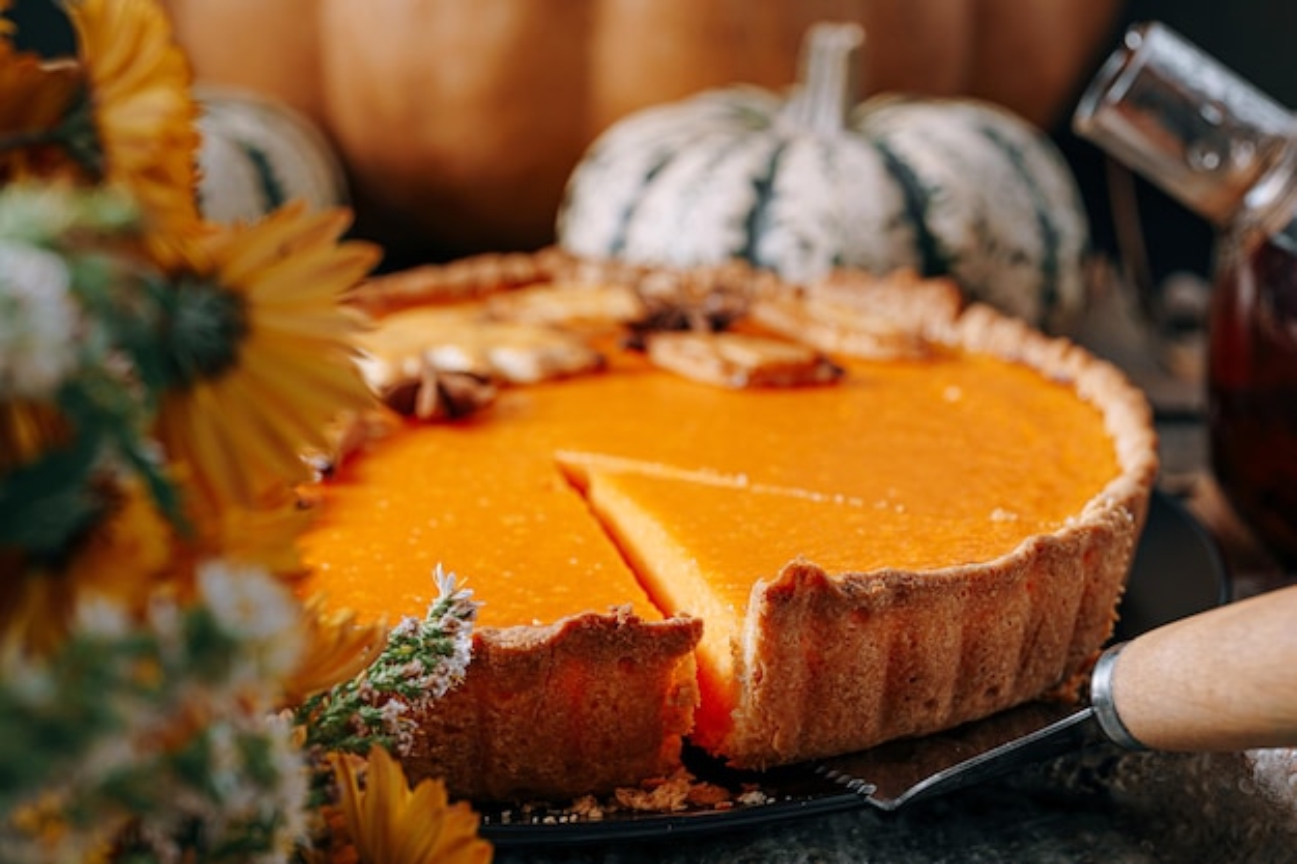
Question: how far between the pie crust at (794, 612) and the dried flower sprig at (396, 678)
Use a full sentence.
Answer: As the crow flies, the pie crust at (794, 612) to the dried flower sprig at (396, 678) is 0.110 metres.

Question: If I'm looking through this camera, how far away is the pie crust? Use a full sentence.
Answer: From the viewpoint of this photo, the pie crust is 0.525 metres away.

Question: please estimate depth for the dried flower sprig at (396, 678)
Use a full sentence.
Answer: From the viewpoint of this photo, the dried flower sprig at (396, 678) is 0.451 metres away.

